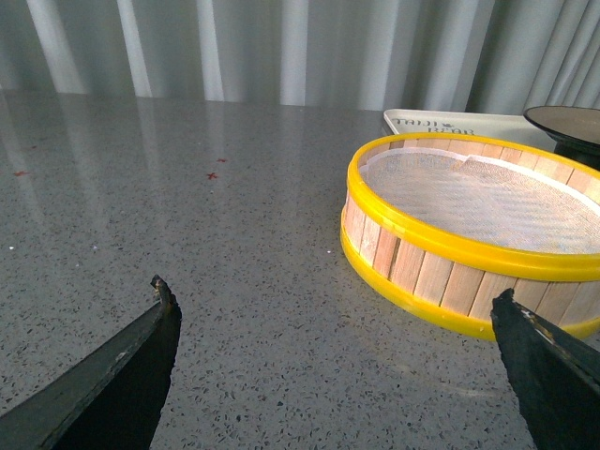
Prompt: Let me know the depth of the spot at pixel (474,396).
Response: 204 millimetres.

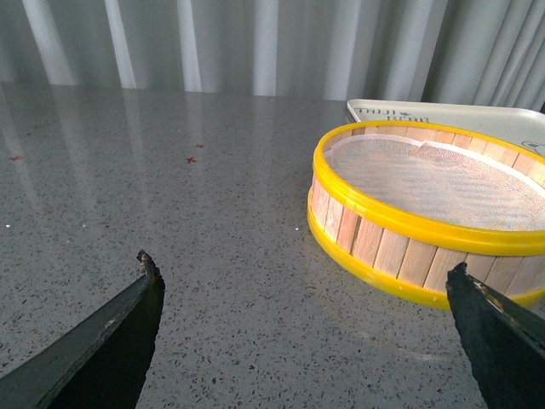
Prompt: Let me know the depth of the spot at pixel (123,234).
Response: 293 millimetres.

